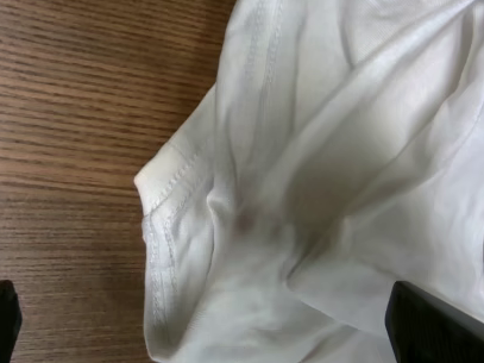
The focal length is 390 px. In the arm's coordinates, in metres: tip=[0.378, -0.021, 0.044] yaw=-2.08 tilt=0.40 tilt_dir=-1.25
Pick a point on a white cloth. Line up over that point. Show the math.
White cloth: at (365, 167)
Where the gripper would land: (166, 234)
Offset right in the picture: about 0.072 m
Offset up in the picture: about 0.025 m
Picture right, in the arm's axes = (cos(yaw), sin(yaw)) = (cos(-2.08), sin(-2.08)) = (-0.487, -0.873)
Picture up, in the arm's axes = (-sin(yaw), cos(yaw)) = (0.873, -0.487)
Move = offset right * picture right + offset up * picture up = 0.072 * (-0.487, -0.873) + 0.025 * (0.873, -0.487) = (-0.013, -0.075) m
New position = tip + move = (0.378, -0.021) + (-0.013, -0.075) = (0.365, -0.096) m
Length of the move = sqrt((-0.013)^2 + (-0.075)^2) = 0.076 m
Lined up to begin with (within 0.02 m)? 0.076 >= 0.02, so no
